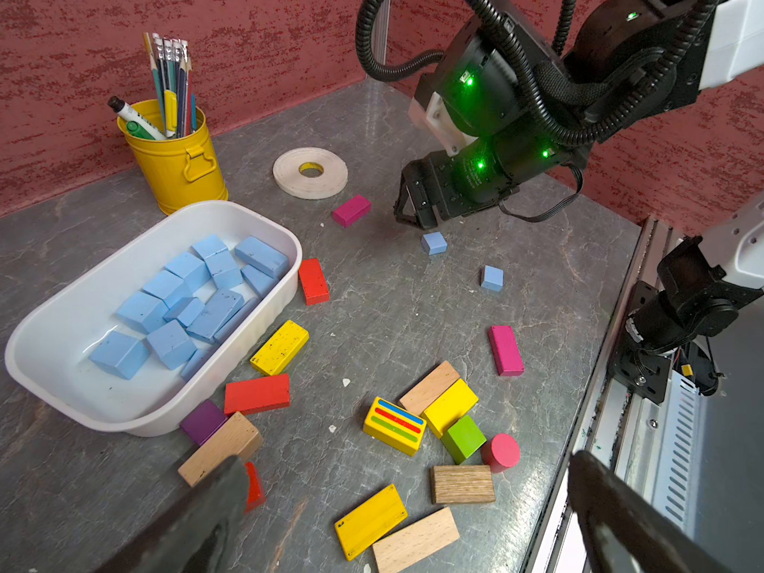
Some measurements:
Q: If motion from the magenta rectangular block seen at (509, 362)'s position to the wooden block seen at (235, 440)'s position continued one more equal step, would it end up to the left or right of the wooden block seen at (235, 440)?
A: Left.
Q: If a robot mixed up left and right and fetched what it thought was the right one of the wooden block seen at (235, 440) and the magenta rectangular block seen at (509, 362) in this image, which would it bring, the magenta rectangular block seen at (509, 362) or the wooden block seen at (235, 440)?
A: The wooden block.
